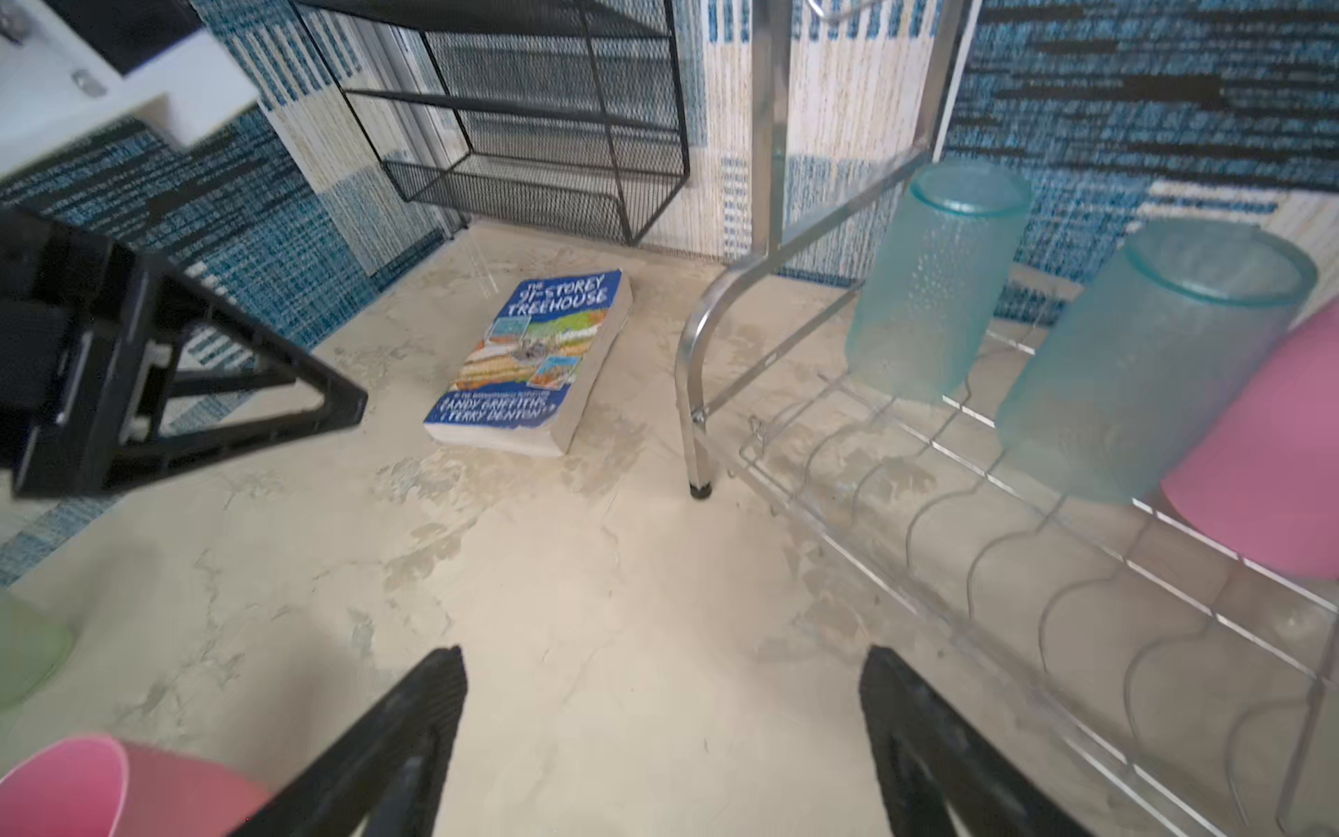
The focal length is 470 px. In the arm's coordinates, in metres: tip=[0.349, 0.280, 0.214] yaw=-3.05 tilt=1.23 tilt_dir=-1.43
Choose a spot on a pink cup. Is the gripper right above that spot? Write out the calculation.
Pink cup: pixel (141, 777)
Where the gripper would land: (715, 809)
Error right in the picture ~ -0.227 m
Error up in the picture ~ 0.006 m
Picture right, in the arm's axes = (cos(yaw), sin(yaw)) = (cos(-3.05), sin(-3.05)) = (-0.996, -0.091)
Picture up, in the arm's axes = (-sin(yaw), cos(yaw)) = (0.091, -0.996)
Move = error right * picture right + error up * picture up = -0.227 * (-0.996, -0.091) + 0.006 * (0.091, -0.996) = (0.227, 0.015) m
Goal = tip + move = (0.349, 0.280) + (0.227, 0.015) = (0.576, 0.295) m
Distance to move = sqrt(0.227**2 + 0.015**2) = 0.227 m
Lined up (within 0.02 m)? 0.227 >= 0.02, so no
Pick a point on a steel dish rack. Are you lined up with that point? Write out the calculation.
Steel dish rack: pixel (1169, 655)
Where the gripper would land: (715, 809)
Error right in the picture ~ 0.246 m
Error up in the picture ~ 0.053 m
Picture right, in the arm's axes = (cos(yaw), sin(yaw)) = (cos(-3.05), sin(-3.05)) = (-0.996, -0.091)
Picture up, in the arm's axes = (-sin(yaw), cos(yaw)) = (0.091, -0.996)
Move = error right * picture right + error up * picture up = 0.246 * (-0.996, -0.091) + 0.053 * (0.091, -0.996) = (-0.240, -0.075) m
Goal = tip + move = (0.349, 0.280) + (-0.240, -0.075) = (0.109, 0.205) m
Distance to move = sqrt((-0.240)**2 + (-0.075)**2) = 0.251 m
Lined up (within 0.02 m)? 0.251 >= 0.02, so no
